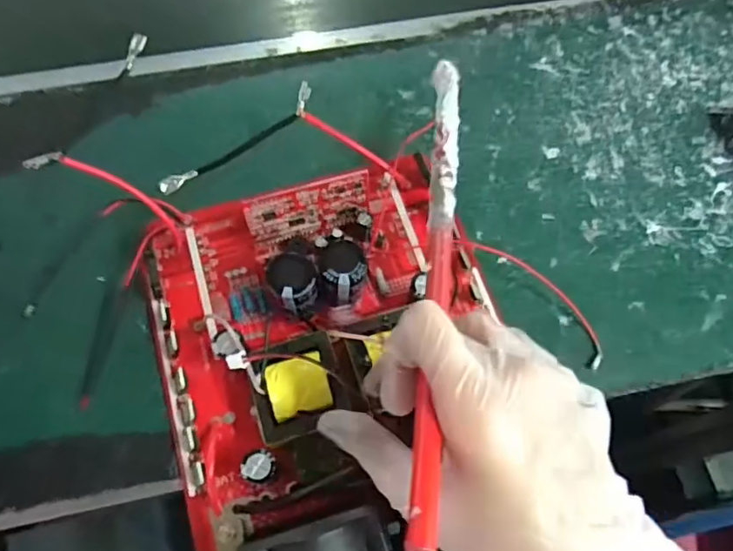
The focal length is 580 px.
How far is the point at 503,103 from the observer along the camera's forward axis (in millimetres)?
378

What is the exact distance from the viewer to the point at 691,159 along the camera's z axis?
0.36 m

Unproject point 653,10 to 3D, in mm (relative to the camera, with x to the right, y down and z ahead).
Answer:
(201, -185, 406)

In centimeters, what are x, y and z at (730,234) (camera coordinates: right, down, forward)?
(22.1, -2.5, 35.0)

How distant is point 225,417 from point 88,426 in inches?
2.75

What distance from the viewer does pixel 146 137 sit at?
35.5 centimetres

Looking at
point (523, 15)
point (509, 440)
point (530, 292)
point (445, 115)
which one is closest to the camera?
point (509, 440)

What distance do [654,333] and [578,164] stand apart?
114 millimetres

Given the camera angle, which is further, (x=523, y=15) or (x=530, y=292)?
(x=523, y=15)

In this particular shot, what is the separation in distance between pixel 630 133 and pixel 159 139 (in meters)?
0.30

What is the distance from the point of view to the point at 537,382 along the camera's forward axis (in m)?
0.20

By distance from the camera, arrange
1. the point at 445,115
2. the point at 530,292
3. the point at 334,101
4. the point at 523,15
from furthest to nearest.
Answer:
the point at 523,15, the point at 334,101, the point at 530,292, the point at 445,115

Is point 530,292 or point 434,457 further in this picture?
point 530,292

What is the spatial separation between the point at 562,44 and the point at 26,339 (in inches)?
14.96

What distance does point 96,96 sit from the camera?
1.193 ft

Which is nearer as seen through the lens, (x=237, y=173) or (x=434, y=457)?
(x=434, y=457)

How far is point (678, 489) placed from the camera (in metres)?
0.99

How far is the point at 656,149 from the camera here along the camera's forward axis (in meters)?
0.37

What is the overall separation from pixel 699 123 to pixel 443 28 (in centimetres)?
18.0

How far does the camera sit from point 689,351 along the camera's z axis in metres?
0.32

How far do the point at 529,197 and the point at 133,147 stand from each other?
9.57 inches

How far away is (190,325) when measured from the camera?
31.6 cm

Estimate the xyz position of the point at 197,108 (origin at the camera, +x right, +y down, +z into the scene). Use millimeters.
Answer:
(-108, -107, 370)
